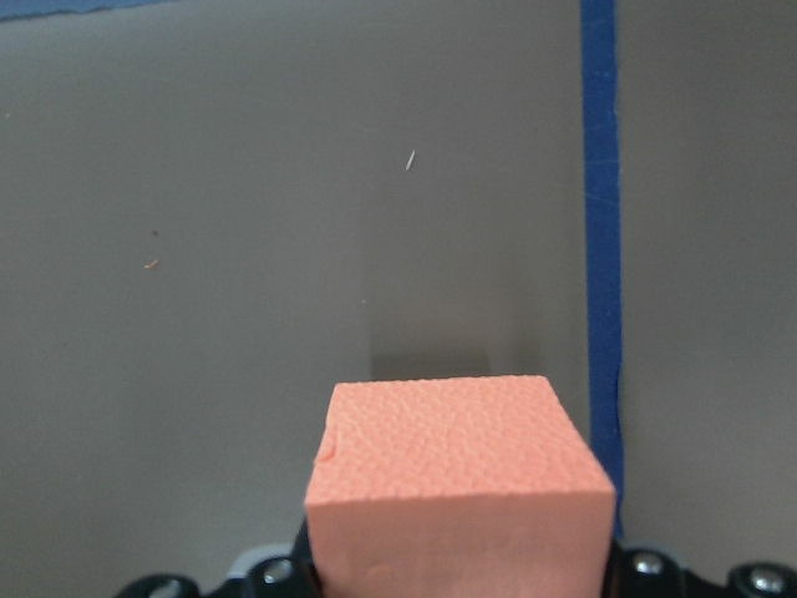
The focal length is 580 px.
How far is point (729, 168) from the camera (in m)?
0.164
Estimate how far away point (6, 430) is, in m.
0.198
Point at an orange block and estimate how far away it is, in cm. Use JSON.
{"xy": [457, 486], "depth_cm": 10.9}
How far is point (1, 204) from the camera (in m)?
0.187
